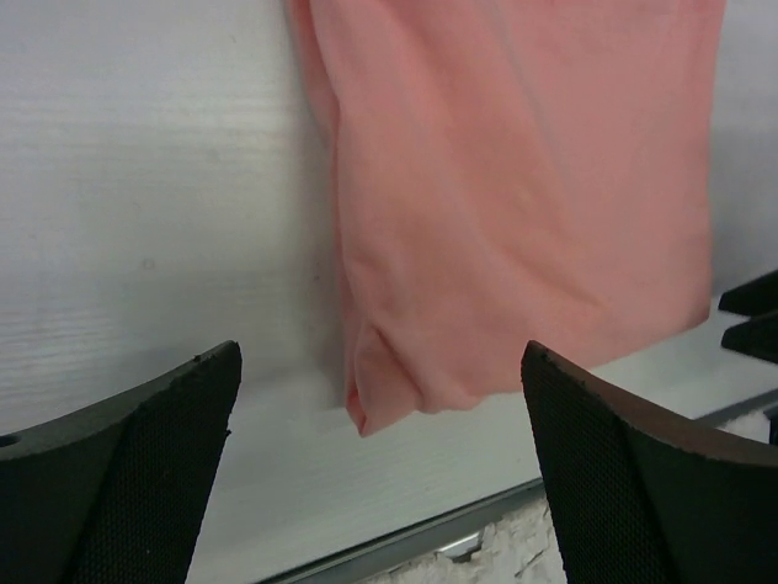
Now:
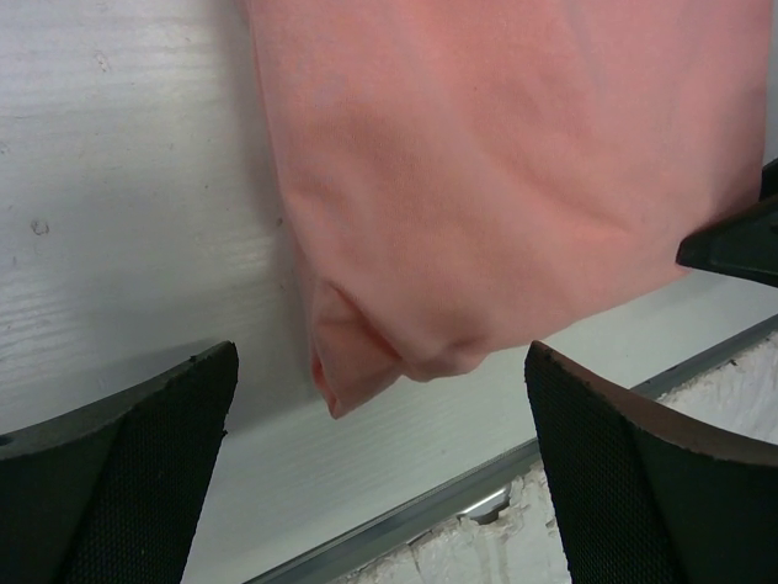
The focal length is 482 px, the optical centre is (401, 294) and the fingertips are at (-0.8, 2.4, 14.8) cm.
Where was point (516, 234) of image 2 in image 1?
[509, 302]
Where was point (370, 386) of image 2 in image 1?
[392, 412]
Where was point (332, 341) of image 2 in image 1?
[370, 372]
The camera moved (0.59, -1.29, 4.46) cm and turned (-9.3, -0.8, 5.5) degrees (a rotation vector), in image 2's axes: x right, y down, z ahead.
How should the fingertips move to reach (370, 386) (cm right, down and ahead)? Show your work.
Same point in image 1: (392, 412)
Lens distortion: small
Without the rotation = (392, 412) rotated by (9.3, 0.8, -5.5) degrees = (406, 332)
Parallax in y = 332 - 386 = -54 px
Pixels from centre = 332 - 294 = 38 px
Depth = (focal length * move down - pixels from centre * move ahead) / parallax = (482 * (-1.29) - 38 * 4.46) / (-54) = (-621.78 - 169.48) / (-54) = -791.26 / (-54) = 14.7 cm
Right of the camera = (x - centre x) * depth / focal length = (370 - 401) * 14.7 / 482 = -0.9 cm
Down from the camera = (y - centre y) * depth / focal length = (386 - 294) * 14.7 / 482 = 2.8 cm
From the fingertips = (right, down, depth) - fingertips = (-0.9, 2.8, 14.7) - (-0.8, 2.4, 14.8) = (-0.1, 0.4, -0.1) cm
Between the fingers? yes
